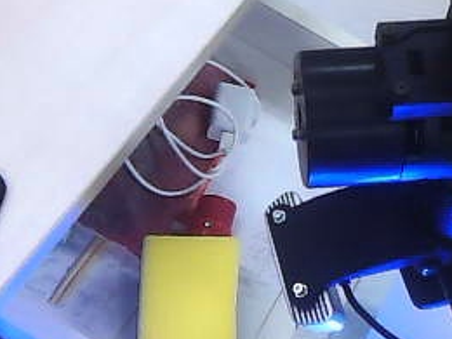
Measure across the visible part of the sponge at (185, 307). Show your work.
Actual span ≈ 6.8 cm
Edges: (139, 306), (234, 309)
Span in pixels = √((234 − 139)² + (309 − 306)²) = 95 px
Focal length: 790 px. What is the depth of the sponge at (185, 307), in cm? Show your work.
Depth = focal length × actual span ÷ span in pixels = 790 × 6.8 ÷ 95 = 56.5 cm
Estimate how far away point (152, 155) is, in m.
0.646
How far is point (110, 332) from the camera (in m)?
0.595
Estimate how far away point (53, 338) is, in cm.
52.4
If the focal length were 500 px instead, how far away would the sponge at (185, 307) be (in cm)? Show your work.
Depth = focal length × actual span ÷ span in pixels = 500 × 6.8 ÷ 95 = 35.8 cm
